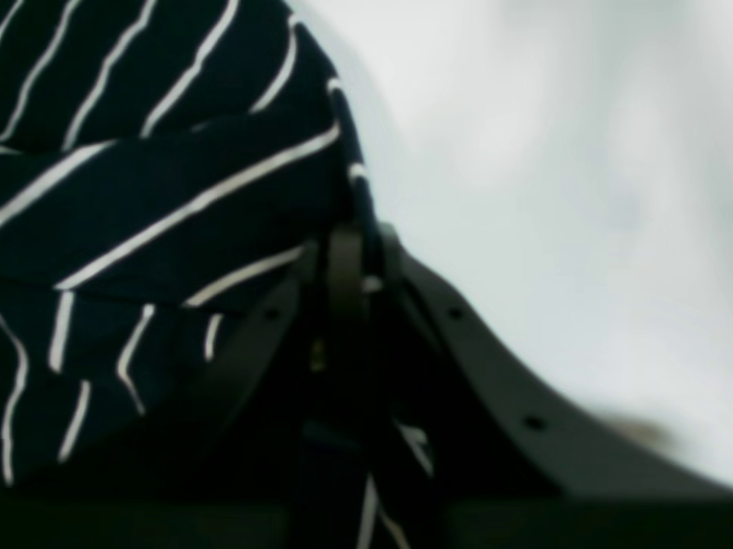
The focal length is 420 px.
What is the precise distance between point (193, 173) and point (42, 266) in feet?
0.230

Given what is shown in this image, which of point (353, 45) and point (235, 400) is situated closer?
point (235, 400)

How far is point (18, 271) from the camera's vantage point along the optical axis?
0.152 meters

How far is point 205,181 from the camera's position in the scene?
0.132 m

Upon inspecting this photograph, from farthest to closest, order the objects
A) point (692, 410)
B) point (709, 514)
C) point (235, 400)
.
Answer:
point (692, 410), point (235, 400), point (709, 514)

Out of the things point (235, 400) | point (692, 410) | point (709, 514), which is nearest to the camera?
point (709, 514)

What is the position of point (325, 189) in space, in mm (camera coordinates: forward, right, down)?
(126, -12, -26)

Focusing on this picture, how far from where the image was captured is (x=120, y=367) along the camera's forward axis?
0.145 meters

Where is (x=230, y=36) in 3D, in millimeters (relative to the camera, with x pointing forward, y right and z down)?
(133, -44, -76)

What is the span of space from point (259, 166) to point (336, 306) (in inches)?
2.31

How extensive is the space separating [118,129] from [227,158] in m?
0.051

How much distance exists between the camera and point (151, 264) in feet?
0.452

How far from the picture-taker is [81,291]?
14.6 cm

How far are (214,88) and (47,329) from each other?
0.350ft

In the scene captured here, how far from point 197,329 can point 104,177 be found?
6.0cm

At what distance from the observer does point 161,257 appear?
0.137m

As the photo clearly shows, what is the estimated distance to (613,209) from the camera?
11.9 centimetres

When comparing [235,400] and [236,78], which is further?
[236,78]

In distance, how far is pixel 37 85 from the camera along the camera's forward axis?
15.8cm

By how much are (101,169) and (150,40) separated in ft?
0.157

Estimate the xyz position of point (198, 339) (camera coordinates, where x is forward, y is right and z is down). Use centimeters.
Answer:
(13.6, -5.4, 2.1)

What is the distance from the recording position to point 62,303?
0.488ft

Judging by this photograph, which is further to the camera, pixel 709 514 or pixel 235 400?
pixel 235 400
